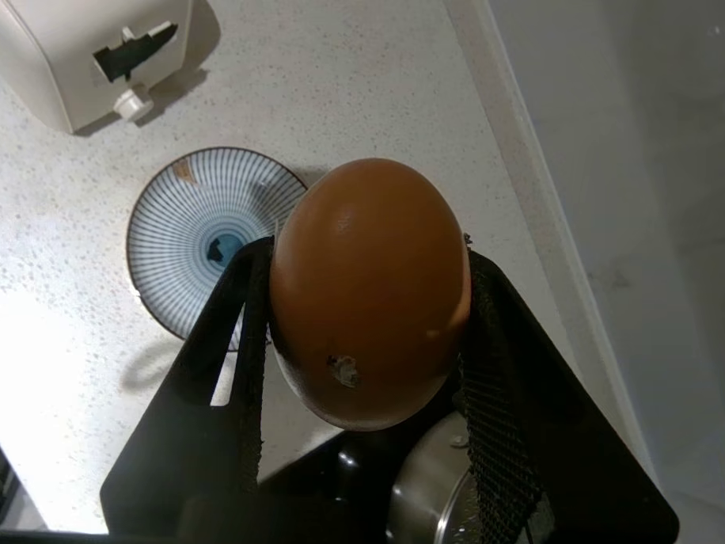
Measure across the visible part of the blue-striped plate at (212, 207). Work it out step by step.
Actual size ~ 15.4 cm
Endpoints: (139, 292), (258, 154)
Apparent size = sqrt((258 - 139)**2 + (292 - 154)**2) = 182 px
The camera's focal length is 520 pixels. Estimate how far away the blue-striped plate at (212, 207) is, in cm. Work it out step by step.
Distance = focal length * actual size / apparent size = 520 * 15.4 / 182 = 44.0 cm
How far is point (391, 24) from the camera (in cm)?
50.6
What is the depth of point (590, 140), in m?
0.512
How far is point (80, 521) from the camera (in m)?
0.415
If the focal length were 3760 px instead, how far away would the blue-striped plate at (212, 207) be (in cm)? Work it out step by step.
Distance = focal length * actual size / apparent size = 3760 * 15.4 / 182 = 318.2 cm
